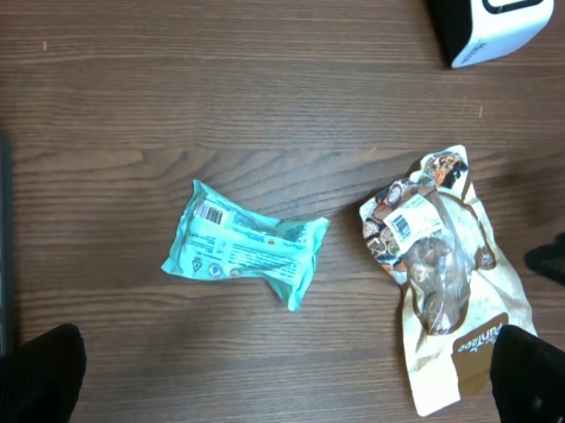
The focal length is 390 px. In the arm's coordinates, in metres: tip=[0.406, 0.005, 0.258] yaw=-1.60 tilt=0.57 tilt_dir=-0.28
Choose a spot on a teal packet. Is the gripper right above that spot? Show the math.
Teal packet: pixel (234, 244)
Spot straight below the gripper: (236, 276)
Error right in the image ≈ -0.002 m
Error up in the image ≈ 0.028 m
Image right, in the arm's axes = (cos(yaw), sin(yaw)) = (cos(-1.60), sin(-1.60)) = (-0.029, -1.000)
Image up, in the arm's axes = (-sin(yaw), cos(yaw)) = (1.000, -0.029)
Move = error right × image right + error up × image up = -0.002 × (-0.029, -1.000) + 0.028 × (1.000, -0.029) = (0.028, 0.001) m
Target = tip + move = (0.406, 0.005) + (0.028, 0.001) = (0.434, 0.006) m
Distance to move = √(0.028² + 0.001²) = 0.028 m
Lined up (within 0.02 m)? 0.028 ≥ 0.02, so no
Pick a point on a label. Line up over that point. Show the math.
Label: pixel (414, 221)
Spot straight below the gripper: (236, 276)
Error right in the image ≈ 0.157 m
Error up in the image ≈ 0.051 m
Image right, in the arm's axes = (cos(yaw), sin(yaw)) = (cos(-1.60), sin(-1.60)) = (-0.029, -1.000)
Image up, in the arm's axes = (-sin(yaw), cos(yaw)) = (1.000, -0.029)
Move = error right × image right + error up × image up = 0.157 × (-0.029, -1.000) + 0.051 × (1.000, -0.029) = (0.046, -0.158) m
Target = tip + move = (0.406, 0.005) + (0.046, -0.158) = (0.452, -0.153) m
Distance to move = √(0.046² + (-0.158)²) = 0.165 m
Lined up before moving (within 0.02 m)? 0.165 ≥ 0.02, so no
